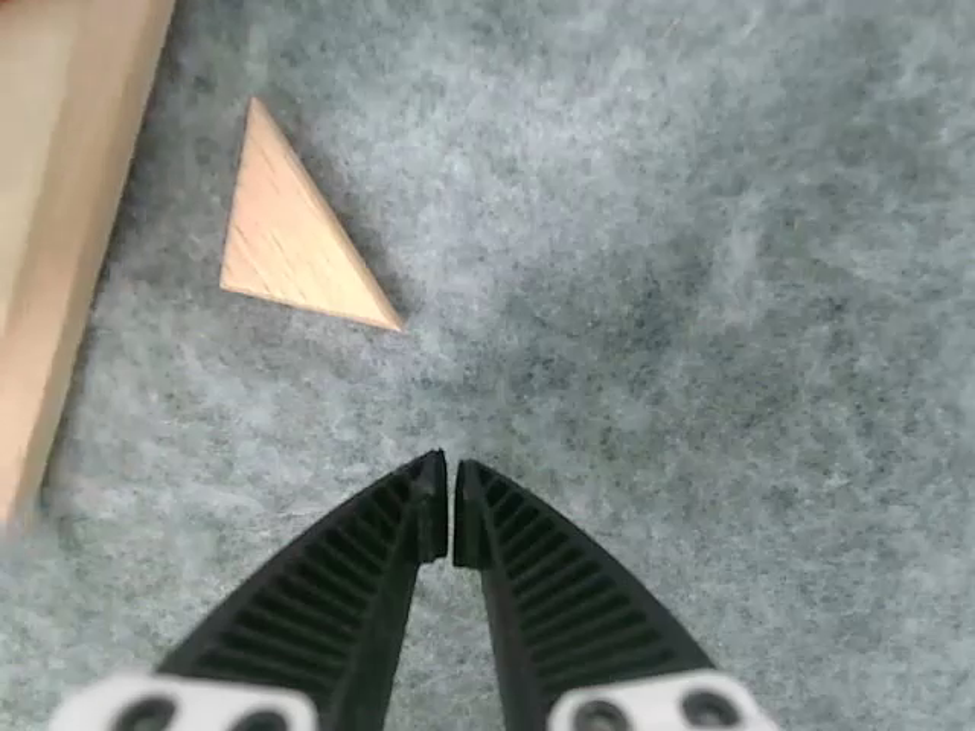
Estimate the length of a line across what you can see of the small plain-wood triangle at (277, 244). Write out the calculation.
Physical span ≈ 2.5 cm
Endpoints: (220, 282), (332, 210)
Span in the image = √((332 - 220)² + (282 - 210)²) = 133 px
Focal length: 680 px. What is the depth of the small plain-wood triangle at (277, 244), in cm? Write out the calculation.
Distance = focal length · physical span / span in the image = 680 · 2.5 / 133 = 12.8 cm
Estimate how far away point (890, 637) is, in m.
0.149
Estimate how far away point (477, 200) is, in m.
0.133
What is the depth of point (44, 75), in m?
0.123
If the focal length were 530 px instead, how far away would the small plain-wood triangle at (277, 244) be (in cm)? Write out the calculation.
Distance = focal length · physical span / span in the image = 530 · 2.5 / 133 = 10.0 cm
